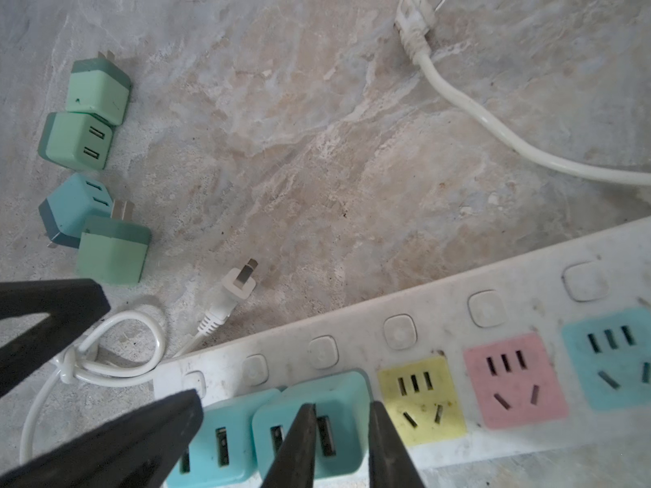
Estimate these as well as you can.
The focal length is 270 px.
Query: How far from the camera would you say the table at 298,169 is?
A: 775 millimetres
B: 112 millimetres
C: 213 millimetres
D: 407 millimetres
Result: C
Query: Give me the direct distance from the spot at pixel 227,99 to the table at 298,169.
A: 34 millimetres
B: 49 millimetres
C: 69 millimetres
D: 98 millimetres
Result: D
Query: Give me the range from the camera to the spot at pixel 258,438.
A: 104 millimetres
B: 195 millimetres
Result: A
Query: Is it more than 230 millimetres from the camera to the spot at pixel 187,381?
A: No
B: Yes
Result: A
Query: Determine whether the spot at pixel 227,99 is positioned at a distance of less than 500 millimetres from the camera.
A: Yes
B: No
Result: A
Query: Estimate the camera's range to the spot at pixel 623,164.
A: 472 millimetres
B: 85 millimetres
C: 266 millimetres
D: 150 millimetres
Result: D
